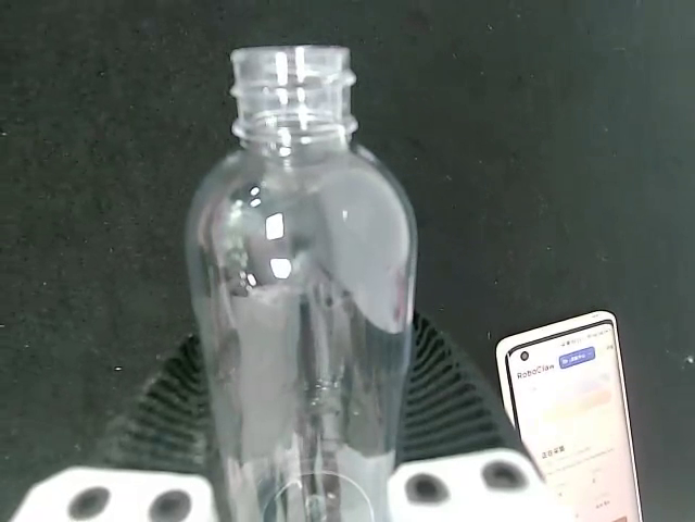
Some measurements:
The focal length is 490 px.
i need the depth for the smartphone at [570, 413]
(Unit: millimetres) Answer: 267
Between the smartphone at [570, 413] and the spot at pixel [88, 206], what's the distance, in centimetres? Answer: 26.0
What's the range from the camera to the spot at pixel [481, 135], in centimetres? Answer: 24.7
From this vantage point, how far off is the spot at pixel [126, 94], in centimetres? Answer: 20.9
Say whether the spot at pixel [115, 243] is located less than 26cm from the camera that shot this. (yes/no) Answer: Yes.
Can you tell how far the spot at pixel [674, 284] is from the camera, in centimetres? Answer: 28.0
